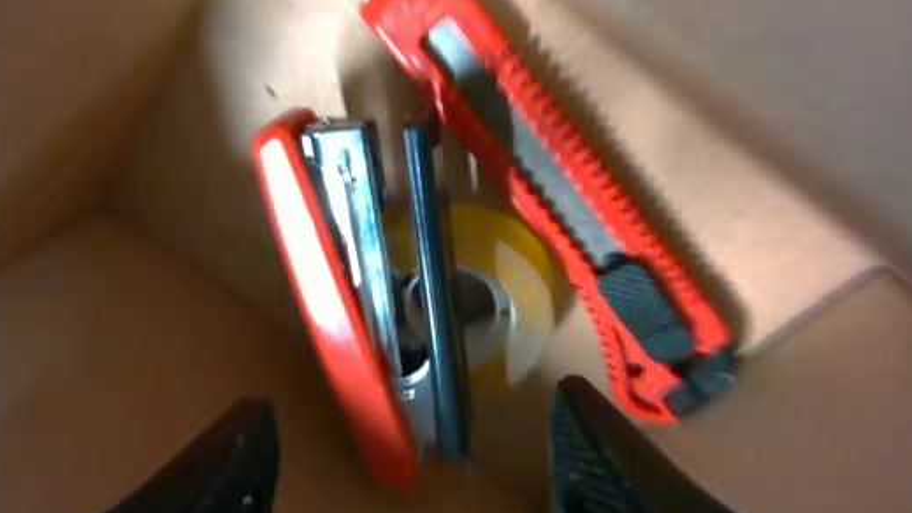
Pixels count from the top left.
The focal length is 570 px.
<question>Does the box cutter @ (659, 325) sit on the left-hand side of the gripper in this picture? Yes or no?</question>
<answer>no</answer>
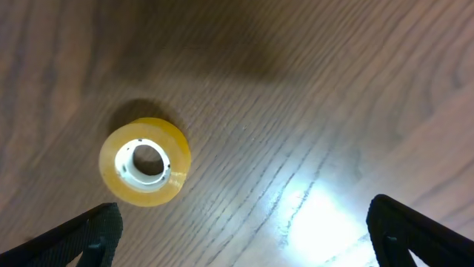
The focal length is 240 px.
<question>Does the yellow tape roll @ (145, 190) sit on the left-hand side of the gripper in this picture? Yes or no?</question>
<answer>yes</answer>
